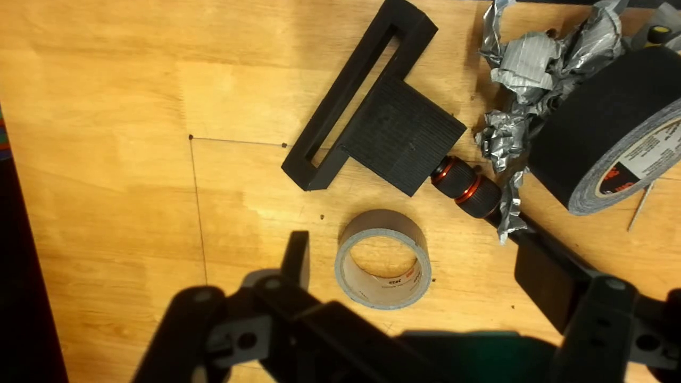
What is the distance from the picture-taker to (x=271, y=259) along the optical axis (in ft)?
1.513

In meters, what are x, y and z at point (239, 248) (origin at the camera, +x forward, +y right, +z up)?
(0.462, -0.122, -0.065)

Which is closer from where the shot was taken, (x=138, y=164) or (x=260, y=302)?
(x=260, y=302)

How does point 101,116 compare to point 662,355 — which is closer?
point 662,355

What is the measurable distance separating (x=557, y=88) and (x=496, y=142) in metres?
0.061

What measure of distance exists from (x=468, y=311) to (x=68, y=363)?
0.570 meters

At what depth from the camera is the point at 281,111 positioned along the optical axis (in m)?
0.398

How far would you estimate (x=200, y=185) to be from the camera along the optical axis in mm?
441

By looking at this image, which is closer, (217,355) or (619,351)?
(619,351)

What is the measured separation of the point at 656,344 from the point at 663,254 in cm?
36.9

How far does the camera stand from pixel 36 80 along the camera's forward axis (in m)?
0.423

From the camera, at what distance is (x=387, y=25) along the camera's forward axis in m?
0.329

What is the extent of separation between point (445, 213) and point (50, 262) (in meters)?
0.504

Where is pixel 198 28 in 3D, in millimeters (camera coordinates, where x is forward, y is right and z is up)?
(381, -140, 161)

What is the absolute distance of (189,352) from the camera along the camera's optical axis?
8.7 centimetres

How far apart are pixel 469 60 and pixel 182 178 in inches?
12.81

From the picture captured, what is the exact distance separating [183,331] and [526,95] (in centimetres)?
29.7

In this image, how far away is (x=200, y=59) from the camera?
391 mm

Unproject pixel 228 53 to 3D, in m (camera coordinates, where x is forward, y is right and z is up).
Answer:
(0.385, -0.112, 0.138)

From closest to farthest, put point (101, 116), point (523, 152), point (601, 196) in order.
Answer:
point (601, 196), point (523, 152), point (101, 116)

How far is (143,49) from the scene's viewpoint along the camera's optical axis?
1.298 feet

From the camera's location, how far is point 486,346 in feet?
0.303

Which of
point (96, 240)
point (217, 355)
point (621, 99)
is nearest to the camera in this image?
point (217, 355)
